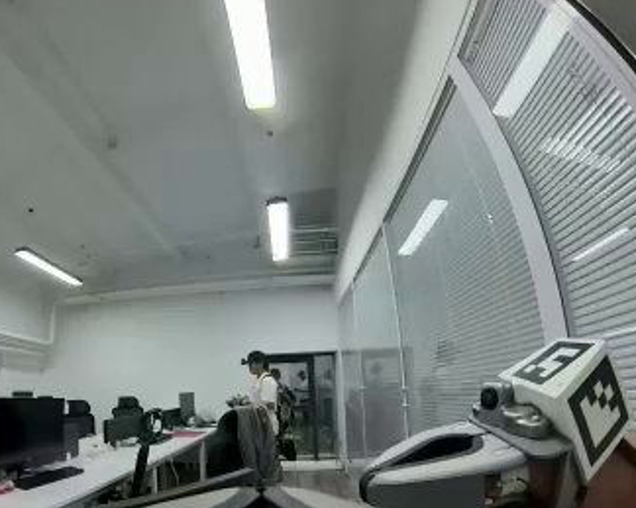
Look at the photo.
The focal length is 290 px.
Q: am i right that the spot at (238,220) is further from camera than the spot at (411,304)
Answer yes or no.
A: Yes.
Q: am i right that the spot at (332,369) is further from camera than the spot at (387,118)
Answer yes or no.
A: Yes.
Q: am i right that the spot at (258,85) is further from camera than the spot at (169,255)
Answer yes or no.
A: No.
Q: How far does the camera sit from the spot at (165,122)?
A: Around 2.76 m.
Q: Distance between the spot at (238,220) and the spot at (387,118) please
A: Around 2.94 m.
Q: Using depth, how far is the spot at (332,369) from the spot at (169,255)?
A: Around 3.45 m.
